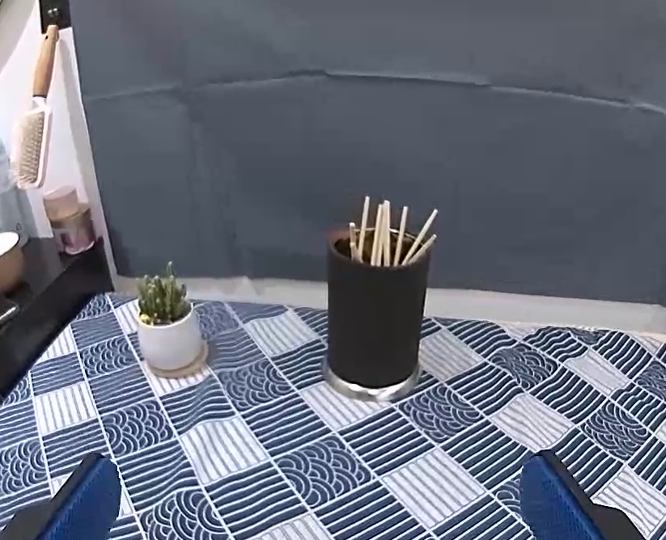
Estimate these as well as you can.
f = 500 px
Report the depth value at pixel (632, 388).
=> 540 millimeters
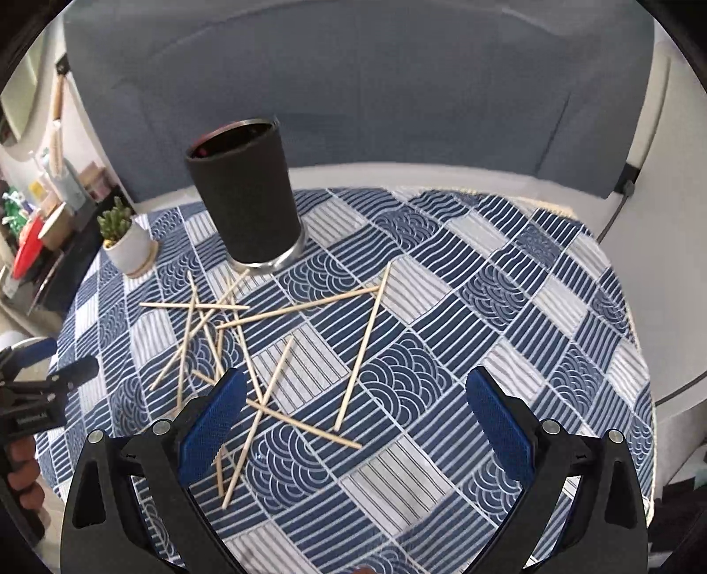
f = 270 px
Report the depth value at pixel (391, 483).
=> 191 millimeters
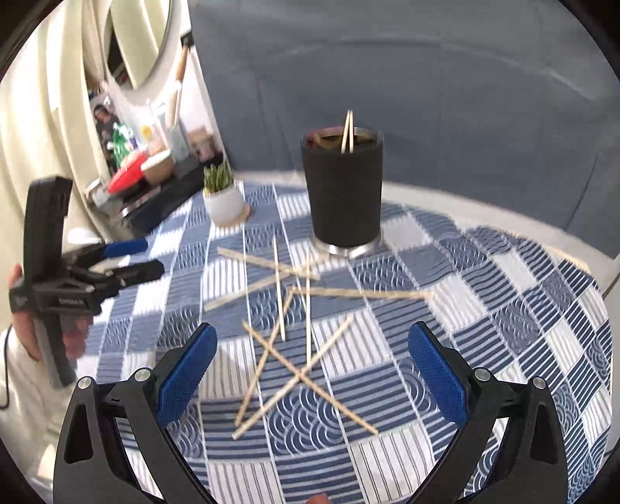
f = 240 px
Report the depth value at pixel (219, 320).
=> 297 millimeters
